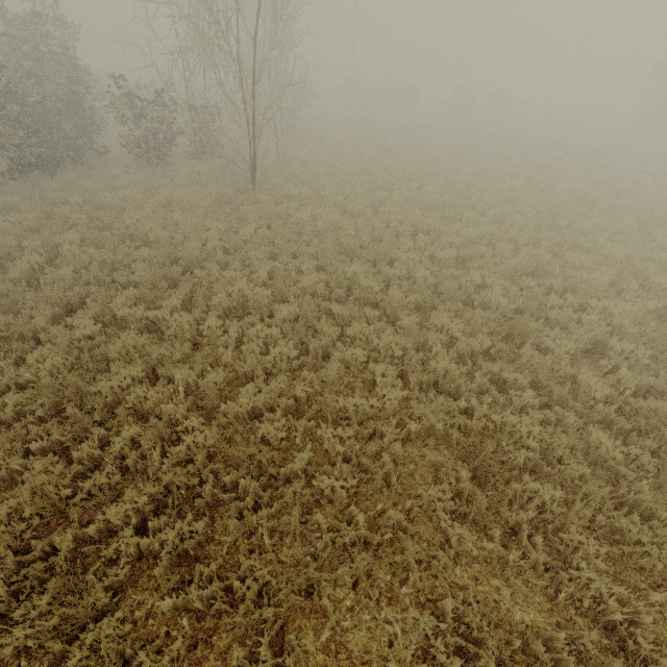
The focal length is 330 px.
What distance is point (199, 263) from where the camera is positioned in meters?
9.41

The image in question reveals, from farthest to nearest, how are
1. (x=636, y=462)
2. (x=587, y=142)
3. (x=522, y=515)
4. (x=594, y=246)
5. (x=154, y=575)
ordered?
(x=587, y=142)
(x=594, y=246)
(x=636, y=462)
(x=522, y=515)
(x=154, y=575)

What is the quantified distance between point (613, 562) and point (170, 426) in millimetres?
6355

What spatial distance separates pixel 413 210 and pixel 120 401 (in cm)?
1075

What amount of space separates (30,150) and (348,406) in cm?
1833

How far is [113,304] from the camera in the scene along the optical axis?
23.7 feet

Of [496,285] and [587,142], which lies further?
[587,142]

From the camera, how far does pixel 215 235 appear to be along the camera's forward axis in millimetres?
10688

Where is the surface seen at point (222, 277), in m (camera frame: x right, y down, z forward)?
(-2.94, -1.48, 8.84)

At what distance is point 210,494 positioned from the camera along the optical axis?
4.39m

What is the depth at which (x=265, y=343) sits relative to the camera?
22.6 feet

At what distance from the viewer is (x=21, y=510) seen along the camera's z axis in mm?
4145

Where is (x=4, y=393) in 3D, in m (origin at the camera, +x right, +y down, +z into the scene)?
(-5.77, 1.05, 5.85)

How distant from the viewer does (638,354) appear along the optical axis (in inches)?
246

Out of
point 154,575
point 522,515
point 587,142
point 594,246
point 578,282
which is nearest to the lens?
point 154,575

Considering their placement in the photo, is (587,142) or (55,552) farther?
(587,142)

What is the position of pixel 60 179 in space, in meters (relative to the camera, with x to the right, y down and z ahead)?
(-12.32, -6.95, 15.07)

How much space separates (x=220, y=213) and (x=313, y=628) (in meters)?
11.4

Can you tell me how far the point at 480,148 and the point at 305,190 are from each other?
14.4 m

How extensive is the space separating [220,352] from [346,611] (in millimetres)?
4670

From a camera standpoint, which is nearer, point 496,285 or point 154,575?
point 154,575
